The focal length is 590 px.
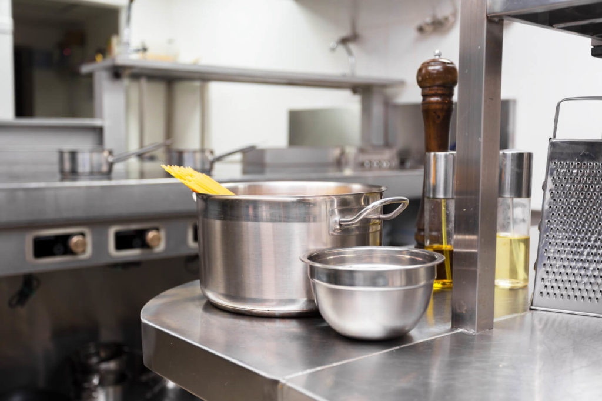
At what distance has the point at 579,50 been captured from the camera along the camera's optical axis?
287 cm

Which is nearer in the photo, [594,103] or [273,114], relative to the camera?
[594,103]

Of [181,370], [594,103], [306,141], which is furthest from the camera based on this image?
[306,141]

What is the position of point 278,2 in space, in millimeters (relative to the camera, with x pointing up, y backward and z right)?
(1711, -5105, -195)

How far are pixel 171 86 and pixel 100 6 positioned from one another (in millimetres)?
1078

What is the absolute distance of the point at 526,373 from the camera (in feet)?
1.81

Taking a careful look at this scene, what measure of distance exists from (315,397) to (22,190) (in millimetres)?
1461

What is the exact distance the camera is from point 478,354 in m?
0.60

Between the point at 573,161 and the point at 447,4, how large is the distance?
311 centimetres

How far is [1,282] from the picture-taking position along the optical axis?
2160 millimetres

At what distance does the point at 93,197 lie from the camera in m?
1.83

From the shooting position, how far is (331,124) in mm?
4484

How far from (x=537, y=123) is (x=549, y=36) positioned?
446 millimetres

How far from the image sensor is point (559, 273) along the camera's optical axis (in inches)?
30.3

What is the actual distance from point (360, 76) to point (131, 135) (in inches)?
116

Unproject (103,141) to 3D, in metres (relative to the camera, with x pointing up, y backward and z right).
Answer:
(0.29, -2.95, -0.99)

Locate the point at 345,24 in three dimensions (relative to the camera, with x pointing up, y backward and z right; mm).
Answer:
(1326, -4473, 340)

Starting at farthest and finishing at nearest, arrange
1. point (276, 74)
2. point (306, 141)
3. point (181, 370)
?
point (306, 141)
point (276, 74)
point (181, 370)

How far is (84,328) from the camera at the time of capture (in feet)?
7.77

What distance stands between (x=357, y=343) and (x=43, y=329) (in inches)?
77.8

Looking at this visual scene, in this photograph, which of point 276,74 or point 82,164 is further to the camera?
point 276,74

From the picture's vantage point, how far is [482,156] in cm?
65

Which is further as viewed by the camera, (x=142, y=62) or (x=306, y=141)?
(x=306, y=141)
